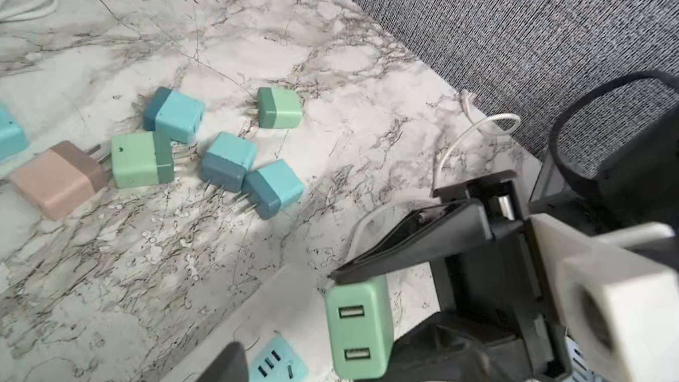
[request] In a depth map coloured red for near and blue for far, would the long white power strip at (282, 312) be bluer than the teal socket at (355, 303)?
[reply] yes
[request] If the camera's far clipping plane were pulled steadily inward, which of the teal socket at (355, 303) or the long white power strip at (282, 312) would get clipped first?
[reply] the long white power strip
